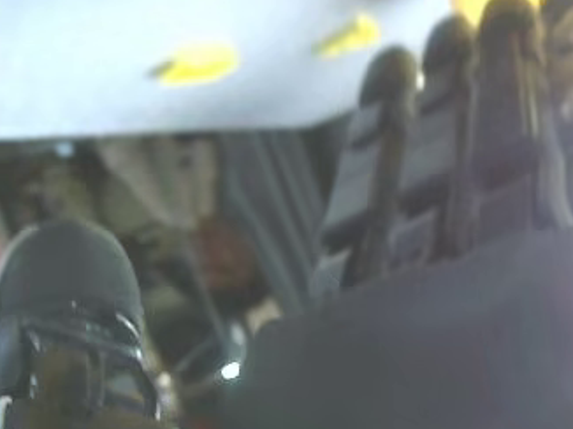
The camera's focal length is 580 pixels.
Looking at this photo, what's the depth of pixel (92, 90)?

31.6 cm.

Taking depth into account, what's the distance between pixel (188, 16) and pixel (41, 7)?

6.8 cm.

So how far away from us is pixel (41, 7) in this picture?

22.2 cm.

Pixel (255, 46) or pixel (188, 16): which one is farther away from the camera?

Pixel (255, 46).

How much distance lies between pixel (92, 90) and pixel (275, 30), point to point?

10.0 cm.

